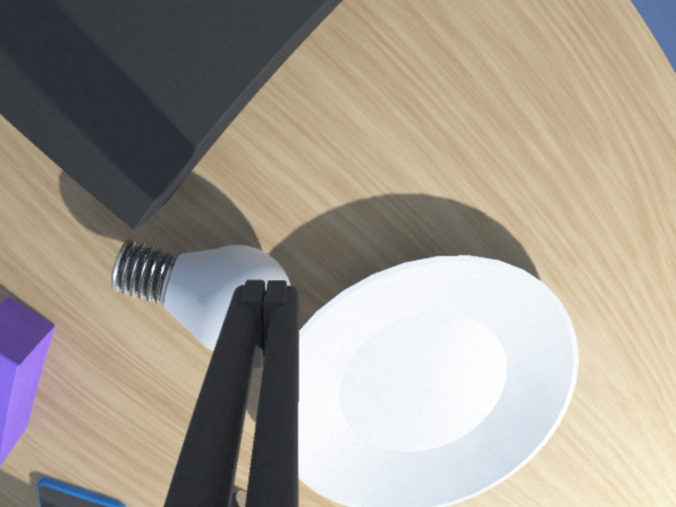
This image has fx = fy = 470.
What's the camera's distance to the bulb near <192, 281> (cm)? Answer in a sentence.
The camera is 18.6 centimeters from the bulb near <192, 281>.
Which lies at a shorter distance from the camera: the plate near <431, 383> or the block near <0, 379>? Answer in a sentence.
That's the block.
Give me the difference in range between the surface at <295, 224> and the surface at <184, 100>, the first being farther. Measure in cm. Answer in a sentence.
Depth difference is 7.1 centimeters.
